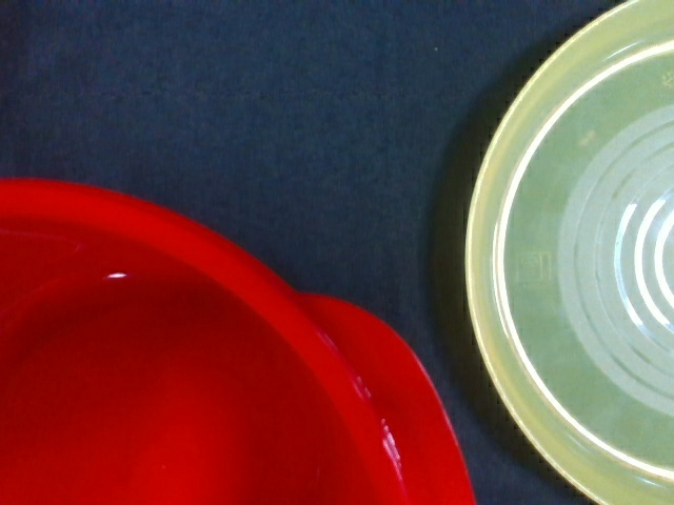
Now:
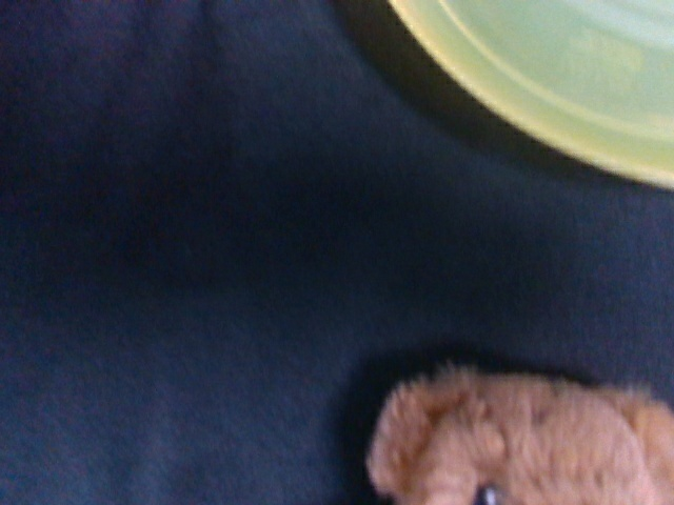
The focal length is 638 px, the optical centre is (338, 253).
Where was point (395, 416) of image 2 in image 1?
out of view
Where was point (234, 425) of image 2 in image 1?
out of view
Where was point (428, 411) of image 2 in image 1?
out of view
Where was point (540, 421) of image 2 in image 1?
out of view
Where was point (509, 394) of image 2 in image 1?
out of view
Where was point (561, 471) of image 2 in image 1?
out of view
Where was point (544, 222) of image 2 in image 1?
out of view
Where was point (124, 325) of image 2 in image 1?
out of view
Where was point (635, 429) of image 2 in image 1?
out of view
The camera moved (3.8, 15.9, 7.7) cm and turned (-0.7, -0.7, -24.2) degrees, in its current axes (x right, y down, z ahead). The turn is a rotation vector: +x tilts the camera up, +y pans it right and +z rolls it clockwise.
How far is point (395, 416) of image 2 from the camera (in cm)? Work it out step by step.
Match in image 1: out of view, so can't triangulate
Depth ≈ 13.1 cm
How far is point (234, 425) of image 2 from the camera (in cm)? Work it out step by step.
Match in image 1: out of view, so can't triangulate
Depth ≈ 14.8 cm
